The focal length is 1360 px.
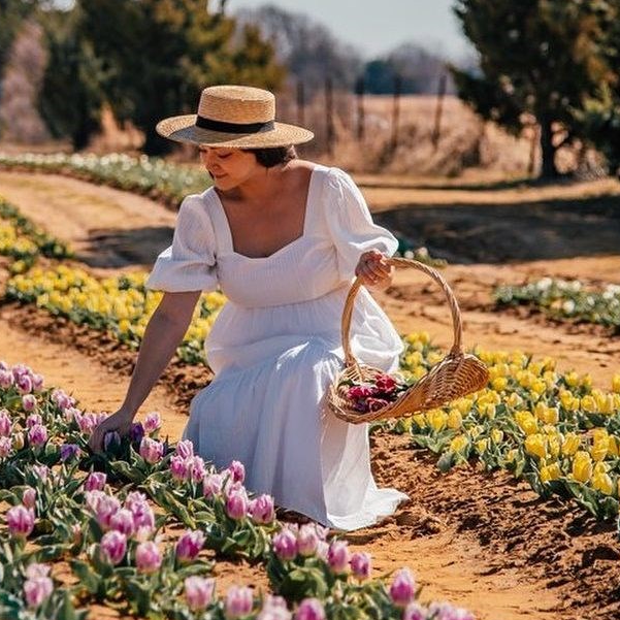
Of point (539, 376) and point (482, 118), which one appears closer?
point (539, 376)

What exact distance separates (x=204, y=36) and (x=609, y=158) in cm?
1099

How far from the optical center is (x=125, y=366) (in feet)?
28.5

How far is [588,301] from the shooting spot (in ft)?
35.6

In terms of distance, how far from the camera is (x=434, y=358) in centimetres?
804

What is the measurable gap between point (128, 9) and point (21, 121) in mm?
16710

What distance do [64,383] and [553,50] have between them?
16.1 m

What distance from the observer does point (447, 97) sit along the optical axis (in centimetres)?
6565

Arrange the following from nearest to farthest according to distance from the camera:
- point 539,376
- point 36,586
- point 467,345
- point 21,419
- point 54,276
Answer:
point 36,586 < point 21,419 < point 539,376 < point 467,345 < point 54,276

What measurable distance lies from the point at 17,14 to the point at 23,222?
28425 mm

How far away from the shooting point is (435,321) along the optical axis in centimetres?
1071

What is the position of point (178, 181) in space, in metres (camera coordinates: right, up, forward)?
(-1.89, 1.86, 19.63)

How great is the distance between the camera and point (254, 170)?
5490mm

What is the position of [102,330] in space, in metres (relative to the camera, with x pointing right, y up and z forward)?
(-1.47, -0.15, 9.61)

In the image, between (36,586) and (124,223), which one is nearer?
(36,586)

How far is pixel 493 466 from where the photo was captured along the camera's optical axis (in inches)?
236

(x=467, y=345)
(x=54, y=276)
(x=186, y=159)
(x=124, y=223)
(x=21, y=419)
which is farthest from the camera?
(x=186, y=159)

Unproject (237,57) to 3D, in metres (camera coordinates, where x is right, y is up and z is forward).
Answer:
(-1.53, 5.35, 28.76)

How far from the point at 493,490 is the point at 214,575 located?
183 centimetres

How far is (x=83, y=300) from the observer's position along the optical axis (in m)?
10.2

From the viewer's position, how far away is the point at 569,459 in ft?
19.0

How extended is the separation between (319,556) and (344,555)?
96 mm

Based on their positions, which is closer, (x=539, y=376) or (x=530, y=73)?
(x=539, y=376)
